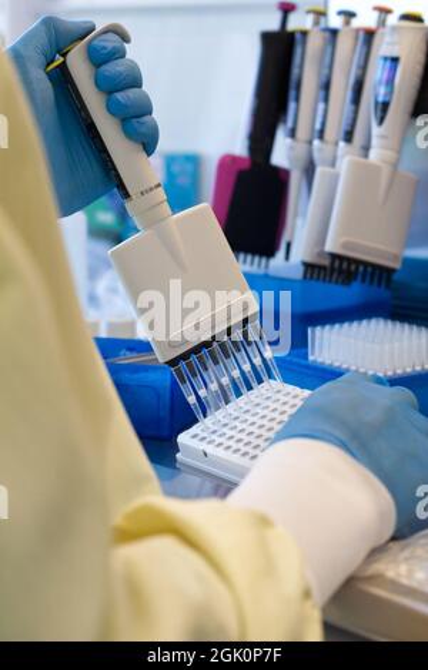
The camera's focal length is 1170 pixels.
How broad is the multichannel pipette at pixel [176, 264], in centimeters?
7.9 centimetres.
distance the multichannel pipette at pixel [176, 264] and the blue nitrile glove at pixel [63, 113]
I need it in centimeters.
15.9 centimetres.
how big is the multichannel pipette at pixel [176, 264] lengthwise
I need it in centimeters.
28.4 centimetres.
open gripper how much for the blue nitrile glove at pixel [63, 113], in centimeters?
8.6 centimetres.
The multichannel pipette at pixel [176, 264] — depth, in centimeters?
86.4 centimetres.
